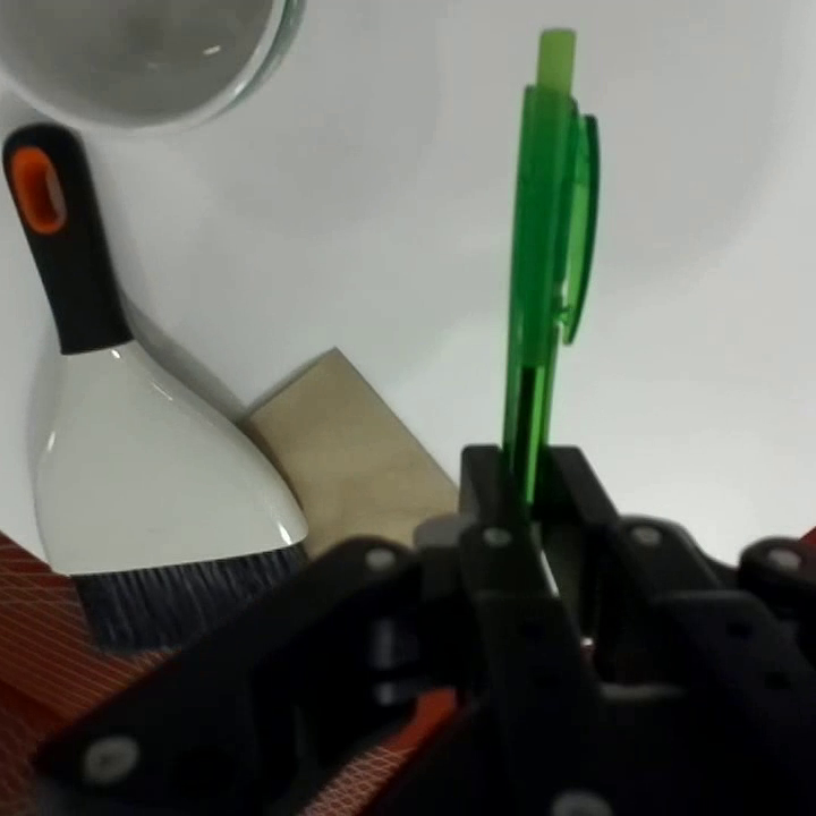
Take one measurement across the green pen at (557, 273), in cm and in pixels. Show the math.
True size ~ 1.4 cm
Edges: (511, 270), (588, 275)
Apparent size = sqrt((588 - 511)**2 + (275 - 270)**2) = 77 px
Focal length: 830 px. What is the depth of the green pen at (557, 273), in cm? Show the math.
Depth = focal length * true size / apparent size = 830 * 1.4 / 77 = 15.1 cm
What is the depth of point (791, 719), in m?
0.082
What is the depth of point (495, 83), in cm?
35.5
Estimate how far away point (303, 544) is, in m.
0.455
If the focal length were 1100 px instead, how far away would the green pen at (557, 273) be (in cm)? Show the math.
Depth = focal length * true size / apparent size = 1100 * 1.4 / 77 = 20.0 cm
